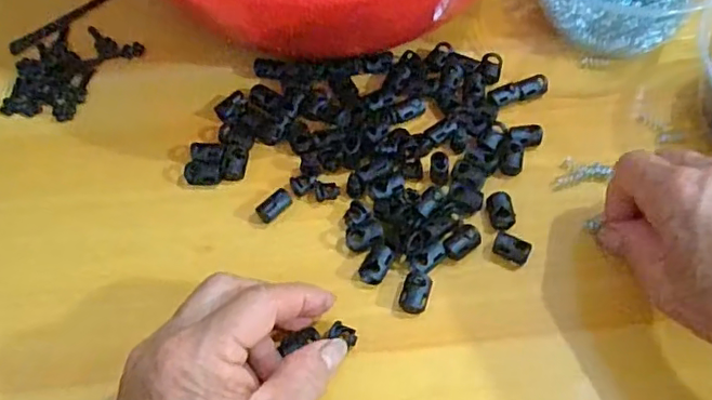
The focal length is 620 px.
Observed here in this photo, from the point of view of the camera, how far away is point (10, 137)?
1.258 feet

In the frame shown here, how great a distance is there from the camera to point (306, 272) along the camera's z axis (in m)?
0.331

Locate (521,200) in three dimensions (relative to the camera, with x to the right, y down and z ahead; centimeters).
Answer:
(9.5, 0.0, 34.9)

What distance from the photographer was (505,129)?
36.6cm

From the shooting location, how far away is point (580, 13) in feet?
1.274

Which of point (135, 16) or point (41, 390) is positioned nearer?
point (41, 390)

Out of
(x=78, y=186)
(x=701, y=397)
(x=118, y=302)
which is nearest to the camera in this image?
(x=701, y=397)

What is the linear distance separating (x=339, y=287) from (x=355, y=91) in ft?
0.423

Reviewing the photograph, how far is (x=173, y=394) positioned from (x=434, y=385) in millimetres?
121

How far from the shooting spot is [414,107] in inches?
14.89

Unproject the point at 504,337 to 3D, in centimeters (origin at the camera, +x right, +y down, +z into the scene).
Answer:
(7.5, 6.9, 30.8)

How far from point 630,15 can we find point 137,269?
0.335m

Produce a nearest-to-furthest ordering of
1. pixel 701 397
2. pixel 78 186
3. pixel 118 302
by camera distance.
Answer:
pixel 701 397 < pixel 118 302 < pixel 78 186

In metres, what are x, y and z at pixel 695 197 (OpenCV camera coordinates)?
(0.145, -0.001, 0.255)

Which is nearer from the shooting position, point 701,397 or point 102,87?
point 701,397

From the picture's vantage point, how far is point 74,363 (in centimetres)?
32.1

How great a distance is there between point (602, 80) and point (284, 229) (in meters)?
0.223

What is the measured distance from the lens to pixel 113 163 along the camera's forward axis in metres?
0.373

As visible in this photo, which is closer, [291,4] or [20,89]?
[291,4]

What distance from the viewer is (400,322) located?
1.033 ft

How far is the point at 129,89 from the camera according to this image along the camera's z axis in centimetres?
40.0

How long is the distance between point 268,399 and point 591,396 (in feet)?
0.501

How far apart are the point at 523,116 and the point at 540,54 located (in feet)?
0.196
